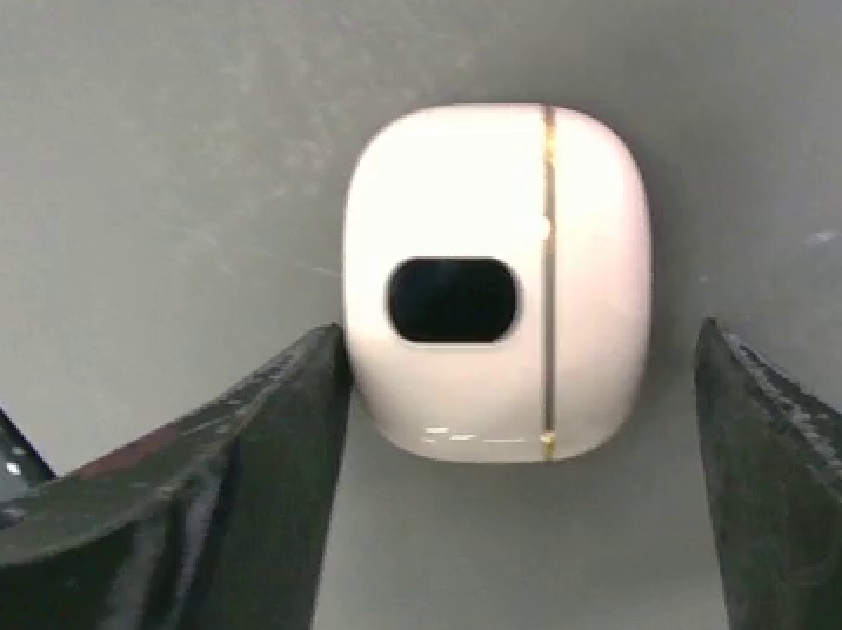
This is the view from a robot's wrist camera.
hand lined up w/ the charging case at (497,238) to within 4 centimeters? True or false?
True
